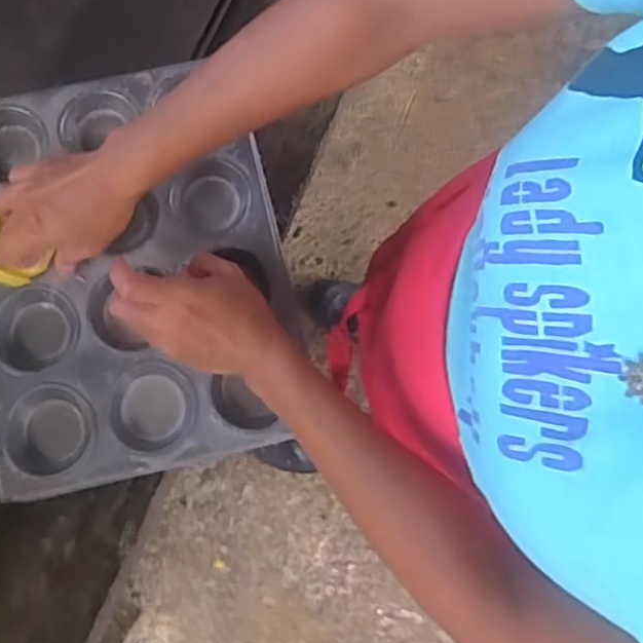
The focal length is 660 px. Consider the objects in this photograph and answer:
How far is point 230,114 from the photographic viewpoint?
399mm

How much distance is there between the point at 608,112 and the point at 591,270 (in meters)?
0.059

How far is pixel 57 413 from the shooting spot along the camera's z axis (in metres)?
0.491

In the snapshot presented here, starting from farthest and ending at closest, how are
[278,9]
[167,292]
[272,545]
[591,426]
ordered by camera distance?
[272,545], [167,292], [278,9], [591,426]

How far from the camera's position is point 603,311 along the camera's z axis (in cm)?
25.8

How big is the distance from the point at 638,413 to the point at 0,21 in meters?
0.774

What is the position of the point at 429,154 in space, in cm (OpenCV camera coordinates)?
(23.8, -37.8, 147.7)

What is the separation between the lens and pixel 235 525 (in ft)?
4.314

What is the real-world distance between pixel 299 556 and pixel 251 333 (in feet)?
3.136

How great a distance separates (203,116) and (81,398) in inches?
9.31

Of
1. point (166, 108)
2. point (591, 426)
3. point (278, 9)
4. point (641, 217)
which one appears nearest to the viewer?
point (641, 217)

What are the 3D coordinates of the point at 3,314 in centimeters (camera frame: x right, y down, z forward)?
(-25.1, -0.5, 49.3)

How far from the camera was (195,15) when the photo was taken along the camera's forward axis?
2.405ft

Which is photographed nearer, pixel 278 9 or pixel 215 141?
pixel 278 9

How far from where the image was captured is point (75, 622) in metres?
0.549

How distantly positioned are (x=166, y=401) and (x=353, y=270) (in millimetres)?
916

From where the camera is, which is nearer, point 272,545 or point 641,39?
point 641,39

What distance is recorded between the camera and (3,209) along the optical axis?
459 millimetres

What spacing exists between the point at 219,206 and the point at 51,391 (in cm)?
19.8

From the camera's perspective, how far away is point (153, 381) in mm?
506

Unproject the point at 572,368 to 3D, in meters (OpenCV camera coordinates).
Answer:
(0.094, 0.016, 0.268)

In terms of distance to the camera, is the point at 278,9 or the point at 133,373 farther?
the point at 133,373

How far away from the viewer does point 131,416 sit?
1.646 ft
